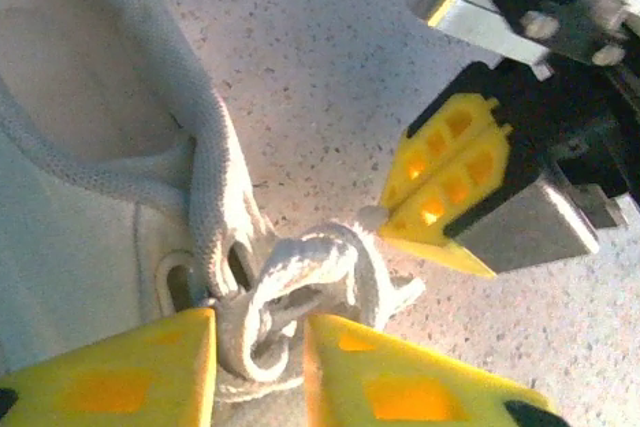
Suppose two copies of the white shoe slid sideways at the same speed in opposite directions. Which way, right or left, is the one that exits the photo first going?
left

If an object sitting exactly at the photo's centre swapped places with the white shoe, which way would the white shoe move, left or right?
right

